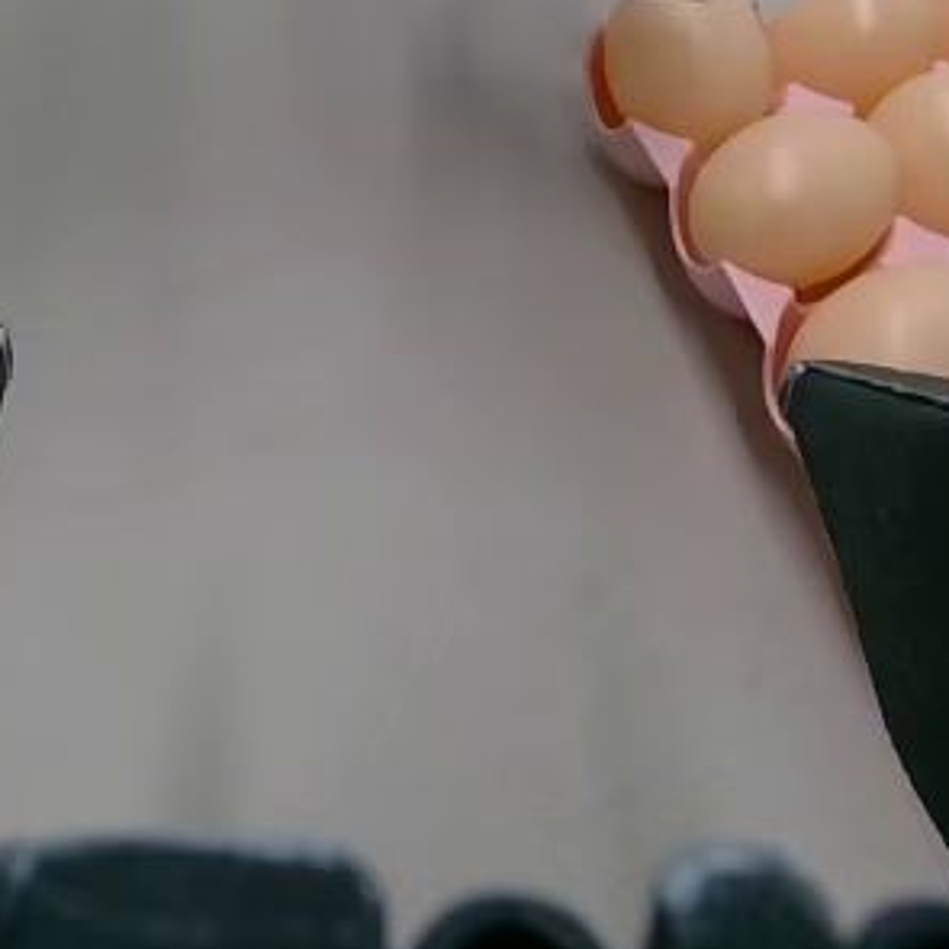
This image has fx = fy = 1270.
> How much distance separates the camera from the egg near (792, 197), in cm?
27.9
> Does the egg near (792, 197) stretch wider than 8 cm? Answer yes or no.
No
